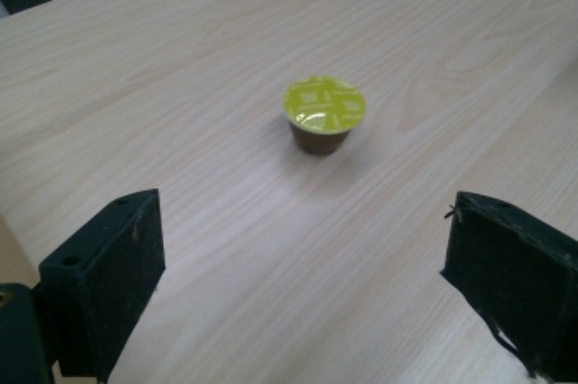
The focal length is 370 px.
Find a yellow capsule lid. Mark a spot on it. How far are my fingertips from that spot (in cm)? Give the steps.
Where the fingertips would meet: at (304, 216), depth ≈ 11.4 cm
Yellow capsule lid: at (324, 103), depth ≈ 23.7 cm
Ahead = object depth - fingertip depth = 23.7 - 11.4 = 12.3 cm
Right of the fingertips ≈ 2.4 cm
Down from the fingertips ≈ -6.5 cm
Distance = sqrt(ahead^2 + right^2 + down^2) = sqrt(12.3^2 + 2.4^2 + (-6.5)^2) = 14.1 cm
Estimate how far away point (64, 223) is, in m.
0.225
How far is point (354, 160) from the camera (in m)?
0.257
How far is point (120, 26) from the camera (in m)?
0.354
